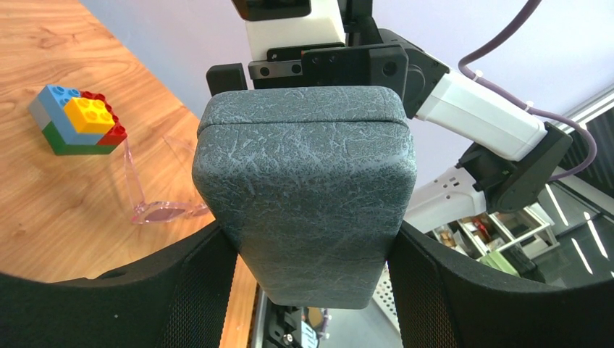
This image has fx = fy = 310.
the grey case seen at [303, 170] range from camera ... 3.4 inches.
